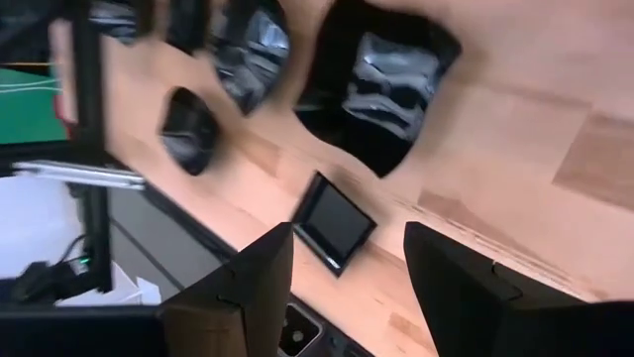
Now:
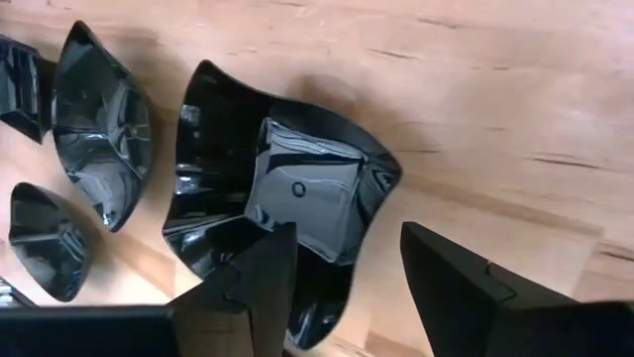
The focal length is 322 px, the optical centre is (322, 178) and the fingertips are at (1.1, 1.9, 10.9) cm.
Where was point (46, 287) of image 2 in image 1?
[184, 162]
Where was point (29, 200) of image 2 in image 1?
[183, 100]
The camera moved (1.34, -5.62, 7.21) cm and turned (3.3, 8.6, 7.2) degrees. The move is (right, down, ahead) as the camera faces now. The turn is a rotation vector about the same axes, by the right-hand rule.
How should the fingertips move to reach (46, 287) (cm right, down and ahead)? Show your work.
Same point in image 1: (184, 162)
Lens distortion: small
Without the rotation = (184, 162) rotated by (-3.3, -8.6, -7.2) degrees = (123, 202)
Shift in y = 202 - 287 = -85 px
Pixels from centre = 202 - 178 = 24 px
Depth = (focal length · move down - pixels from centre · move ahead) / shift = (322 · (-5.62) - 24 · 7.21) / (-85) = (-1809.64 - 173.04) / (-85) = -1982.68 / (-85) = 23.3 cm
Right of the camera ≈ -20.4 cm
Down from the camera ≈ 8.0 cm
From the fingertips = (right, down, depth) - fingertips = (-20.4, 8.0, 23.3) - (1.1, 1.9, 10.9) = (-21.5, 6.1, 12.4) cm
Would the fingertips close on that exact spot? no
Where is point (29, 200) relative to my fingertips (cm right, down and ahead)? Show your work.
Same point in image 1: (183, 100)
Lens distortion: small
Without the rotation = (183, 100) rotated by (-3.3, -8.6, -7.2) degrees = (115, 136)
Shift in x = 115 - 29 = 86 px
Pixels from centre = 115 - 322 = -207 px
Depth = (focal length · move right - pixels from centre · move ahead) / shift = (322 · 1.34 - (-207) · 7.21) / 86 = (431.48 - (-1492.47)) / 86 = 1923.95 / 86 = 22.4 cm
Right of the camera ≈ -20.8 cm
Down from the camera ≈ 1.6 cm
From the fingertips = (right, down, depth) - fingertips = (-20.8, 1.6, 22.4) - (1.1, 1.9, 10.9) = (-21.9, -0.3, 11.5) cm
Would the fingertips close on that exact spot? no
